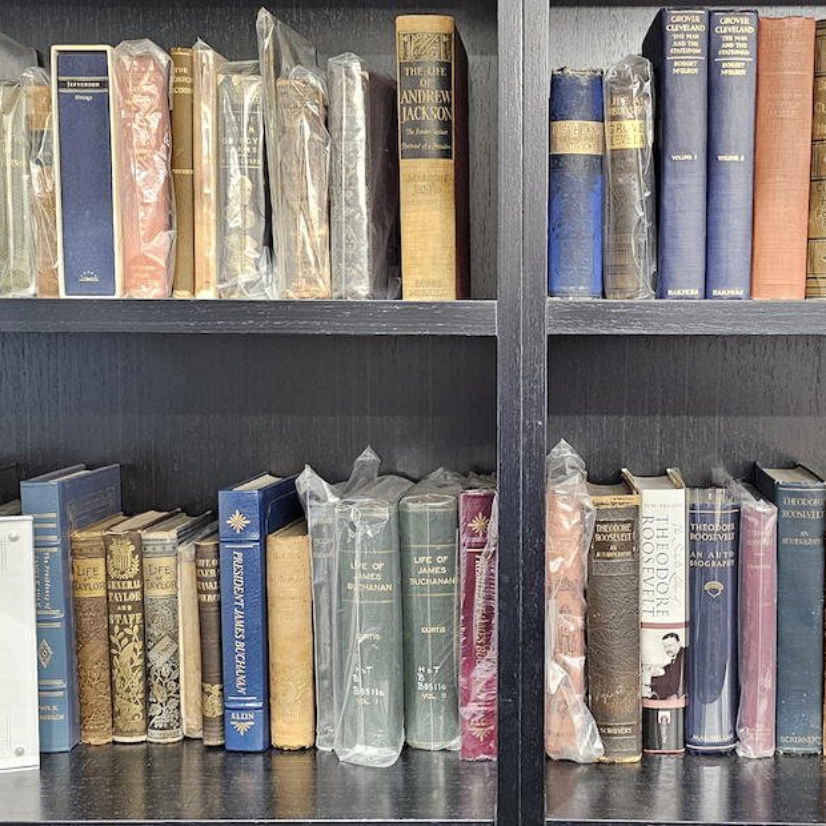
Query: How distant is the surface at column 525, row 665 from the tan book spine at column 433, row 157? Reply in plain English.
Result: About 15.9 inches.
Query: What distance separates the leather-bound book at column 782, row 157 from the camera? Reply in plain English.
Result: I'd estimate 37.6 inches.
Query: Where along the depth axis is the tan book spine at column 433, row 157, counting from the camera? Reply in plain English.
Result: Estimated at 37.8 inches.
Query: At what distance from the camera does the surface at column 668, row 656 appear? Reply in plain English.
Result: 41.2 inches, roughly.
